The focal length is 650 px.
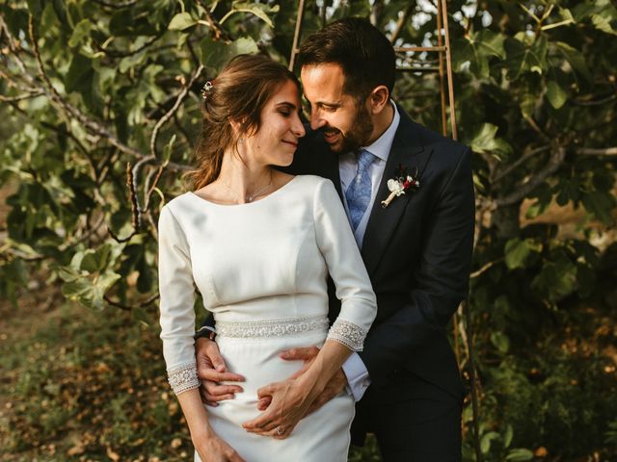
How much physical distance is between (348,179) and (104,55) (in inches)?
54.5

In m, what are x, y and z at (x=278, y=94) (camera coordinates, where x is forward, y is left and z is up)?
(1.87, 0.09, 0.39)

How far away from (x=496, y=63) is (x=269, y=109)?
1.16 m

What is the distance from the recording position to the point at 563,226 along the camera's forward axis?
4883mm

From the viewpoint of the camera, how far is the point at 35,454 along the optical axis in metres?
3.52

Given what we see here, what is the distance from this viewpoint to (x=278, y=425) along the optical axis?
1739mm

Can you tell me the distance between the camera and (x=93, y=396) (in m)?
4.05

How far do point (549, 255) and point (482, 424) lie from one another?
3.10 feet

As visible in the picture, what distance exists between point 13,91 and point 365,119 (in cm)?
215

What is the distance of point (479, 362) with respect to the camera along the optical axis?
374cm

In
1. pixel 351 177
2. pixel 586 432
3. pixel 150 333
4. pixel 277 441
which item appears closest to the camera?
pixel 277 441

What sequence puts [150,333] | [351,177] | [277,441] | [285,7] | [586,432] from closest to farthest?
[277,441], [351,177], [285,7], [586,432], [150,333]

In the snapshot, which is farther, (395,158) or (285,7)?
(285,7)

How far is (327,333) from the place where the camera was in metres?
1.87

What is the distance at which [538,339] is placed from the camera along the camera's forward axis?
13.7 feet

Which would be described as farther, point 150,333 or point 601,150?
point 150,333

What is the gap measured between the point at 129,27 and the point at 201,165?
1.15 m

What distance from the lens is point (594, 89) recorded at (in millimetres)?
3602

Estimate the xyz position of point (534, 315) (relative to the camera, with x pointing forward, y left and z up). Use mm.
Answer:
(4129, -1432, -535)

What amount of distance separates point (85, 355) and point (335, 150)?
3.20 meters

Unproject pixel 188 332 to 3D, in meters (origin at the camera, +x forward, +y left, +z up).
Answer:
(1.90, 0.35, -0.30)

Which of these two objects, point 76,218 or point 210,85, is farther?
point 76,218

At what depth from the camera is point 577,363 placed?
389 centimetres
